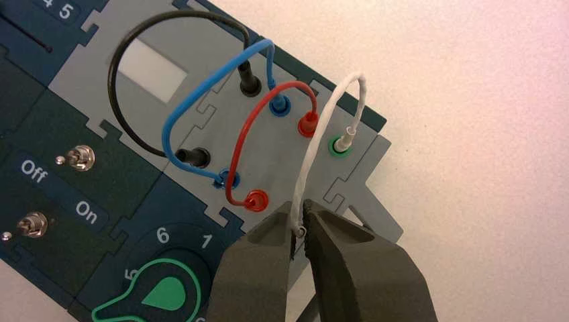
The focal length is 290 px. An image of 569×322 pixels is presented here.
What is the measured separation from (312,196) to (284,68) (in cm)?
8.5

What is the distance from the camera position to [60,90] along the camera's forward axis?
190 millimetres

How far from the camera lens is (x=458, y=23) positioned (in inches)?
10.47

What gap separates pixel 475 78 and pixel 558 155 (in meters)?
0.101

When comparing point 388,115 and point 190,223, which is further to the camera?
point 388,115

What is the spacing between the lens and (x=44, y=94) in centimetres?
19.0

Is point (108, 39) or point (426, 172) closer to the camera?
point (108, 39)

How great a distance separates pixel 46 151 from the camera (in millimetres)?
188

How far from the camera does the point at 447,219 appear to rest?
259 millimetres

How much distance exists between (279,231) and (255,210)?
80 mm

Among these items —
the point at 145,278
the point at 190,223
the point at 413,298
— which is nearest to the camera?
the point at 413,298

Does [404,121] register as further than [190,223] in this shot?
Yes

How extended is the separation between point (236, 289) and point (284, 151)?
119 millimetres

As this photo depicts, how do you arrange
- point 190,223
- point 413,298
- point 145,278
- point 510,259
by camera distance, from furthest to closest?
point 510,259
point 190,223
point 145,278
point 413,298

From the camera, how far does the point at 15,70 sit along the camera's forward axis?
7.55 inches

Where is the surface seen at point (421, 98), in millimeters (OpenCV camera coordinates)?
(132, -60, 265)

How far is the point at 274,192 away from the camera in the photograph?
181 mm

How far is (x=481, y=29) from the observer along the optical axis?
0.868 feet

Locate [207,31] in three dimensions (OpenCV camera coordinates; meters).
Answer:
(-0.048, -0.087, 0.188)

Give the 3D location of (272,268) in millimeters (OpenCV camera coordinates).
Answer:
(-2, 28, 74)

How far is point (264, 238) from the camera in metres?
0.092

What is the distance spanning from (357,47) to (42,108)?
25.7 cm

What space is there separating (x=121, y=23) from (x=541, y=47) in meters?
0.354
